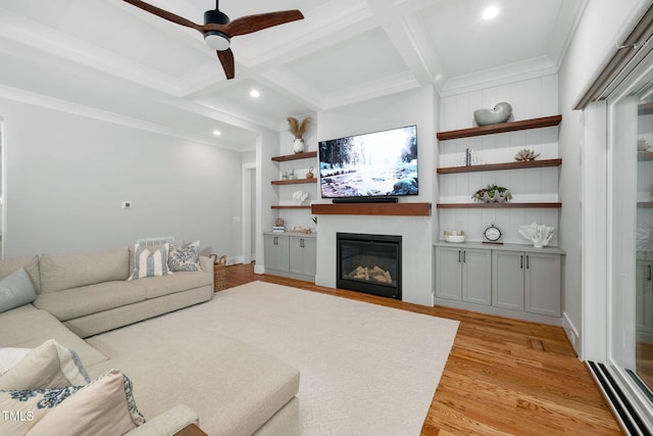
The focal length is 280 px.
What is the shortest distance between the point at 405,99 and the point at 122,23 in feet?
10.4

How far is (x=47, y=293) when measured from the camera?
9.01ft

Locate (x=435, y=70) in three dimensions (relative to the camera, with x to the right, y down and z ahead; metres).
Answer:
(1.29, -1.75, 3.34)

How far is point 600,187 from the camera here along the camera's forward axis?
211cm

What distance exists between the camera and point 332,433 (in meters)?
1.57

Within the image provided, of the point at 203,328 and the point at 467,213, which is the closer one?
the point at 203,328

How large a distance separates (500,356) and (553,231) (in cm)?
179

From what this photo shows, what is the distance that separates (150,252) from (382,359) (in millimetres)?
3001

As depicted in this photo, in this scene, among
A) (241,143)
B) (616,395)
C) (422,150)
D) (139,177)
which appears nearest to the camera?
(616,395)

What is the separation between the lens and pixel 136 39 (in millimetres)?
2822

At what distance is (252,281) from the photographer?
4.85 meters

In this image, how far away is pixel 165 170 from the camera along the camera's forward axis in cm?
512

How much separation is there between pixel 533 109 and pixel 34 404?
455cm

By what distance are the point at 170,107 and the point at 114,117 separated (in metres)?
1.16

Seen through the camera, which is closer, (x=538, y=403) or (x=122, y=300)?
(x=538, y=403)

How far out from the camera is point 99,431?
72 centimetres

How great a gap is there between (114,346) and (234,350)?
1694 mm

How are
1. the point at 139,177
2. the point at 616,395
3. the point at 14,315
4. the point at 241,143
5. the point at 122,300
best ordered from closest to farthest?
the point at 616,395 < the point at 14,315 < the point at 122,300 < the point at 139,177 < the point at 241,143

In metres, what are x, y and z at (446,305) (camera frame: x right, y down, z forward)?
(1.53, 1.12, 3.58)

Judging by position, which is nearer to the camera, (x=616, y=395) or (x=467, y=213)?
(x=616, y=395)

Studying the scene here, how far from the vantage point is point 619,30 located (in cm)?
145

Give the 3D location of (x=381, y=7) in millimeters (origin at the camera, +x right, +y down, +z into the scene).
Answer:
(421, -1621, 2168)

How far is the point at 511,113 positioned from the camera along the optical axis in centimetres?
348
